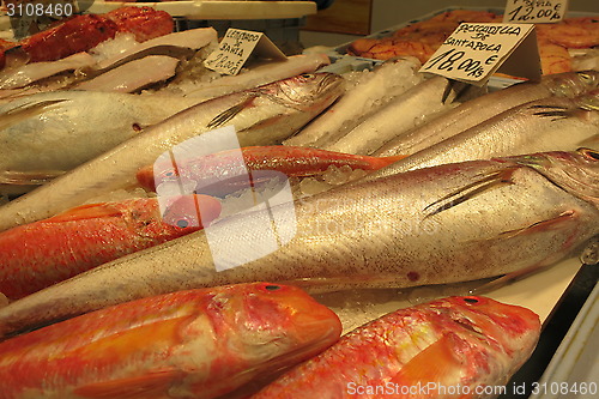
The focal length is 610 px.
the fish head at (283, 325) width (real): 5.3 centimetres
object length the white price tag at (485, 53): 10.3 centimetres
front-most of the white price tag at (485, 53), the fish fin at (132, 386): the fish fin
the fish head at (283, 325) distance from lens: 29.8 centimetres
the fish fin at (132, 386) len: 5.3 centimetres
